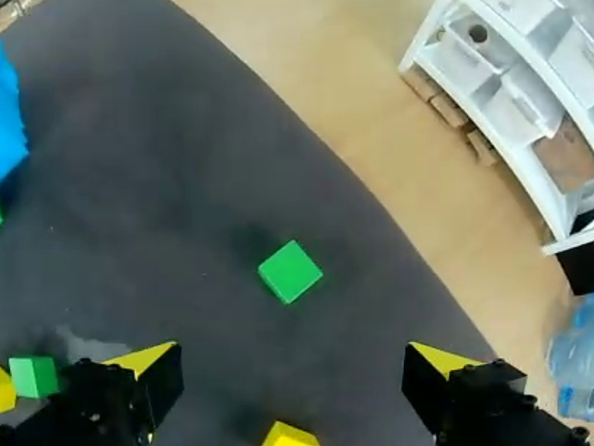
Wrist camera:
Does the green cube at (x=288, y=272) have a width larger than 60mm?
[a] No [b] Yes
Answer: [a] No
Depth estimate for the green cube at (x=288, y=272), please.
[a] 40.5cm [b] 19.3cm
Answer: [b] 19.3cm
